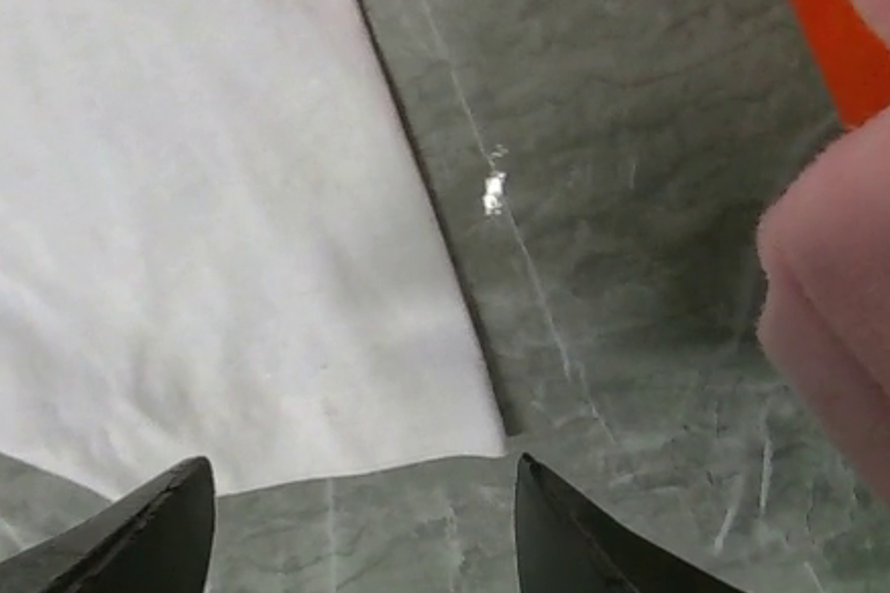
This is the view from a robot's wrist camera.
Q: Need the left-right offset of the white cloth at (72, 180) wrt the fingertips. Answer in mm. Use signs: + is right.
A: -72
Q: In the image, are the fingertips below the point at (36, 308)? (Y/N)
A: Y
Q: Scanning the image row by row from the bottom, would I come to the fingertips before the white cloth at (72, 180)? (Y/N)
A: Y
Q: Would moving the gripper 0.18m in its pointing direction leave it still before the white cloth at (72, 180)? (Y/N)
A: N
